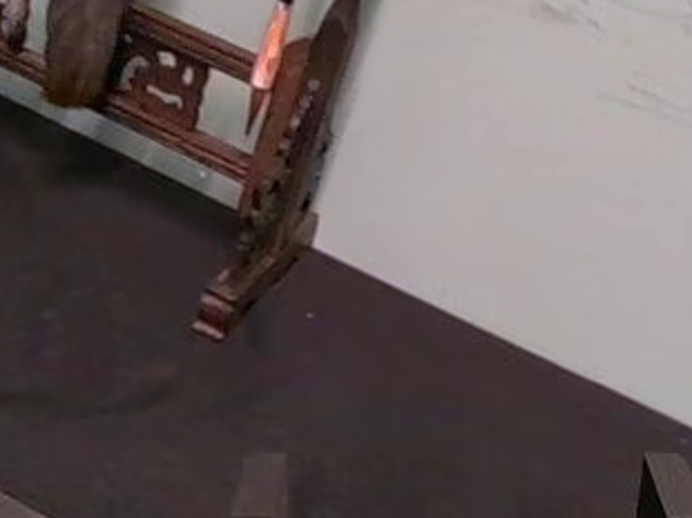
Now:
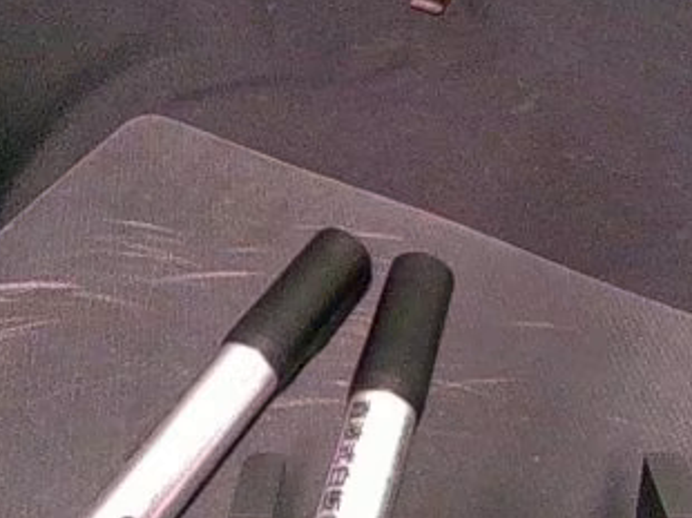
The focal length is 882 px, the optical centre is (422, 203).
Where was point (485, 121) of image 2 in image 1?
[237, 468]
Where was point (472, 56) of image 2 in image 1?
[240, 392]
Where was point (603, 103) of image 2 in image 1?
[361, 458]
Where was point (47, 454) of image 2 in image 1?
out of view
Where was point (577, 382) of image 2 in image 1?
out of view
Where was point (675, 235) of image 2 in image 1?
out of view
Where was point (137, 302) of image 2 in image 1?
out of view
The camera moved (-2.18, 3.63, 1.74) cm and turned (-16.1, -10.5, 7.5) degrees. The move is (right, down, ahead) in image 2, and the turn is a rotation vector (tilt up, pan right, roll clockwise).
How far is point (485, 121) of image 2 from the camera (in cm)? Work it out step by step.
Match in image 1: (237, 468)
Lens distortion: small
Without the rotation = (237, 468) rotated by (16.1, 10.5, -7.5) degrees = (424, 220)
Parallax in y = 220 - 121 = 99 px
Pixels from centre = 220 - 203 = 17 px
Depth = (focal length * move down - pixels from centre * move ahead) / parallax = (882 * 3.63 - 17 * 1.74) / 99 = (3201.66 - 29.58) / 99 = 3172.08 / 99 = 32.0 cm
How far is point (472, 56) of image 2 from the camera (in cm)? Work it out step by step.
Match in image 1: (240, 392)
Lens distortion: small
Without the rotation = (240, 392) rotated by (16.1, 10.5, -7.5) degrees = (416, 151)
Parallax in y = 151 - 56 = 95 px
Pixels from centre = 151 - 203 = -52 px
Depth = (focal length * move down - pixels from centre * move ahead) / parallax = (882 * 3.63 - (-52) * 1.74) / 95 = (3201.66 - (-90.48)) / 95 = 3292.14 / 95 = 34.7 cm
